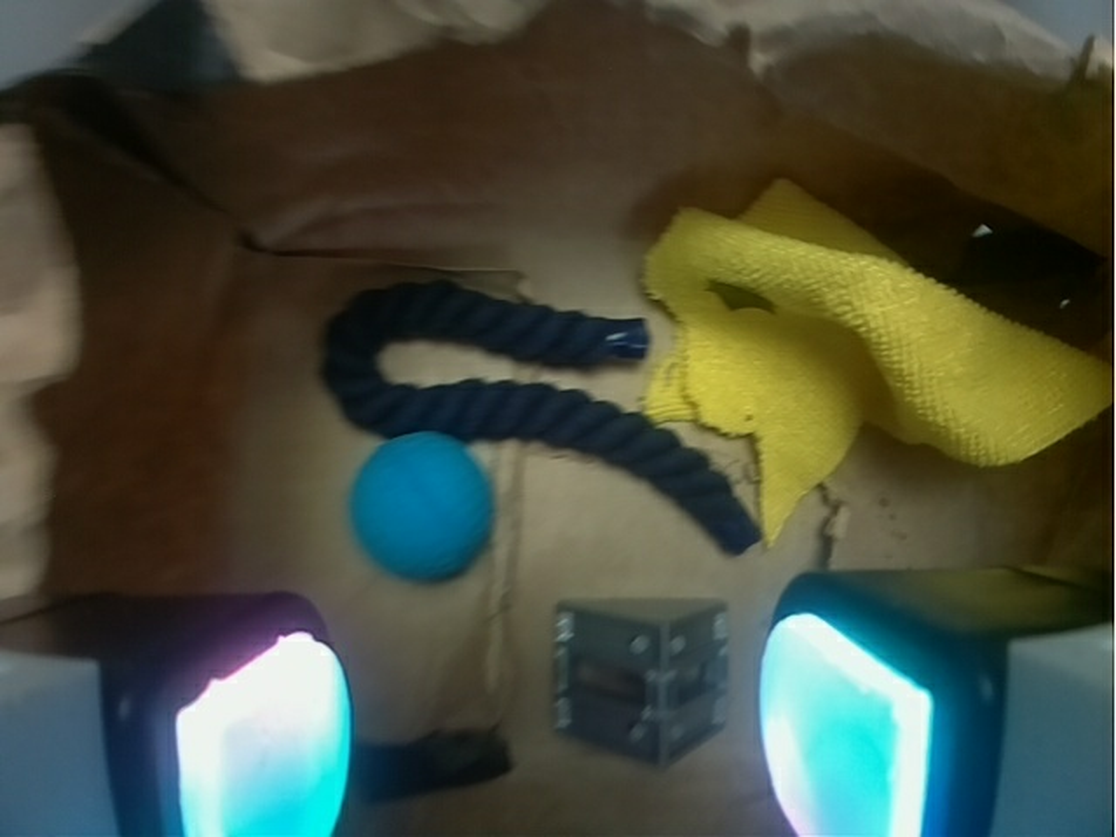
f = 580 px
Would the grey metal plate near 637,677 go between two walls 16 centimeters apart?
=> Yep.
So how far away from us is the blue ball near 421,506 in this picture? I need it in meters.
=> Depth: 0.190 meters.
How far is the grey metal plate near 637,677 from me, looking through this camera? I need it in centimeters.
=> Maybe 19.5 centimeters.
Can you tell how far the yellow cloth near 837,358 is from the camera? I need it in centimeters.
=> Close to 20.4 centimeters.
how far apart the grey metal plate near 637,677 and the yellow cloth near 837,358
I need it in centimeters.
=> About 13.4 centimeters, straight-line.
